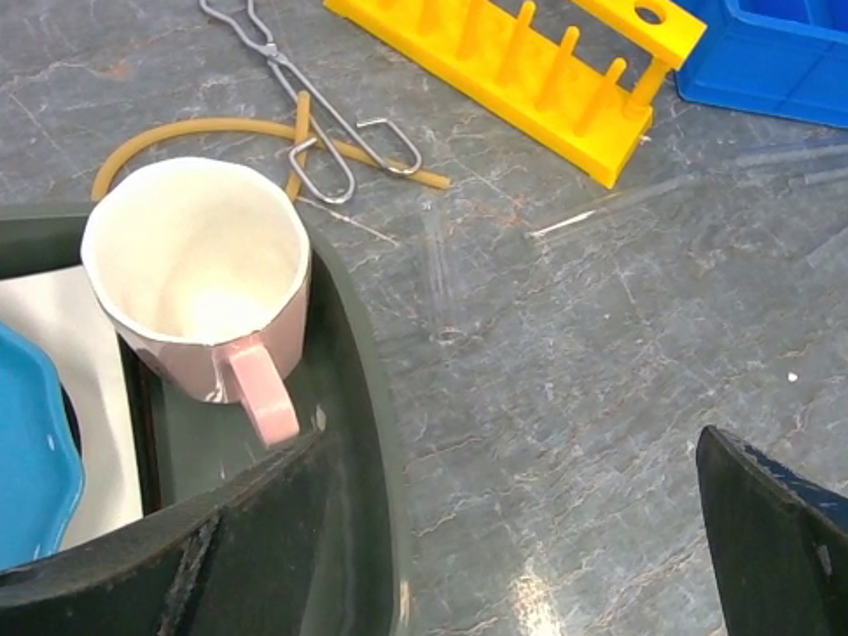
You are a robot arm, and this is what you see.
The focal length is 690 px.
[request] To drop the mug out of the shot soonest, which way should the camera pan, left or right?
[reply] Right.
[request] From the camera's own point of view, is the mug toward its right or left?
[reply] Left.
